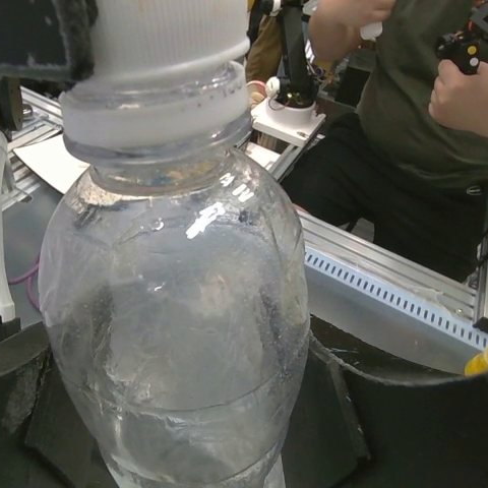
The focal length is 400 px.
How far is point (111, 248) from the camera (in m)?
0.075
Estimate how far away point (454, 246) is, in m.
0.814
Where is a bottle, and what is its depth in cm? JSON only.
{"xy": [172, 285], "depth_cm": 7.4}
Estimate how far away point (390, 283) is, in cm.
66.8
